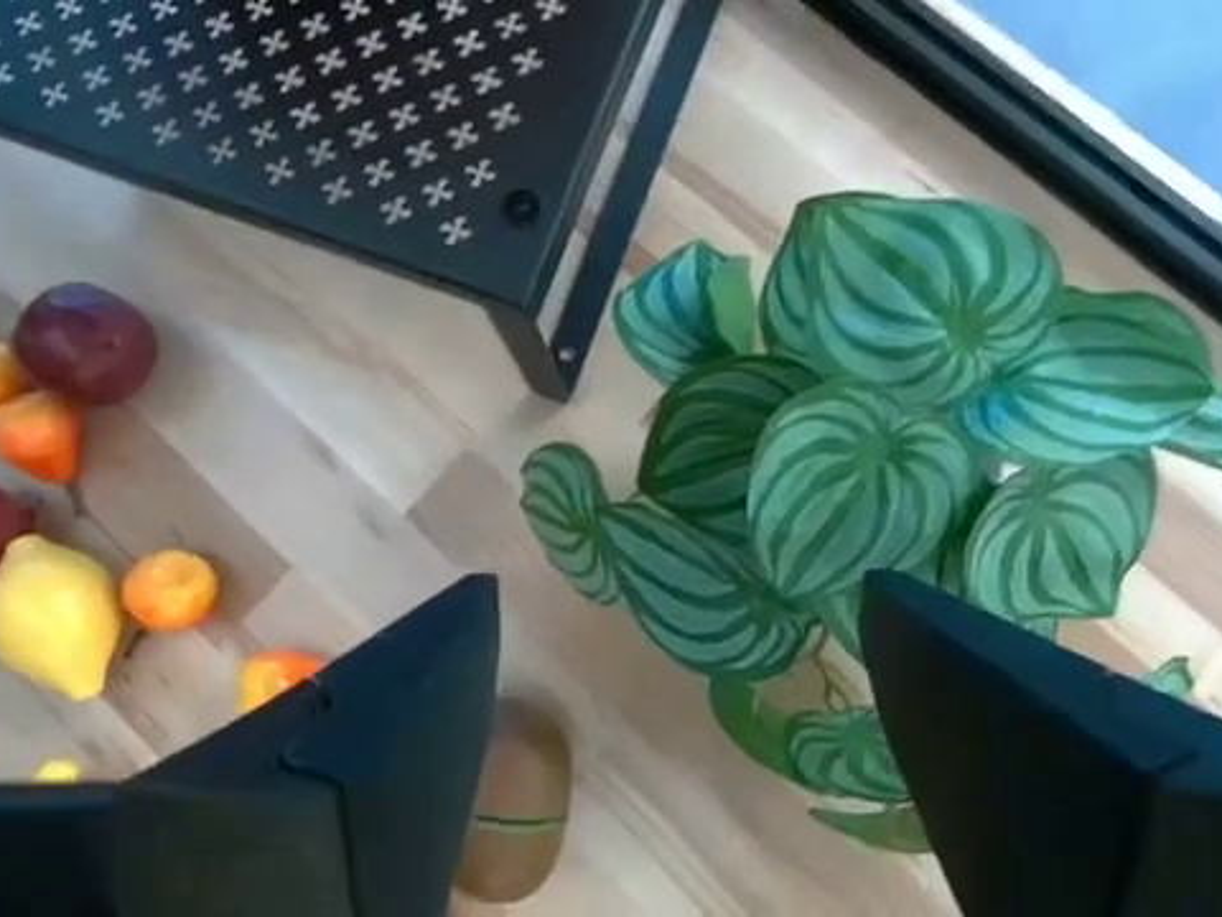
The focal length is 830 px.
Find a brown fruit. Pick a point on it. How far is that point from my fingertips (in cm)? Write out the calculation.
Where the fingertips would meet: pixel (697, 598), depth ≈ 10.9 cm
Brown fruit: pixel (82, 334), depth ≈ 30.2 cm
Forward = object depth - fingertip depth = 30.2 - 10.9 = 19.3 cm
Right of the fingertips ≈ -20.9 cm
Down from the fingertips ≈ -6.4 cm
Straight-line distance = √(forward² + right² + down²) = √(19.3² + (-20.9)² + (-6.4)²) = 29.2 cm
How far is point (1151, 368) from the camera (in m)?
0.195
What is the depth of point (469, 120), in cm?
20.5
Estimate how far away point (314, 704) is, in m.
0.068
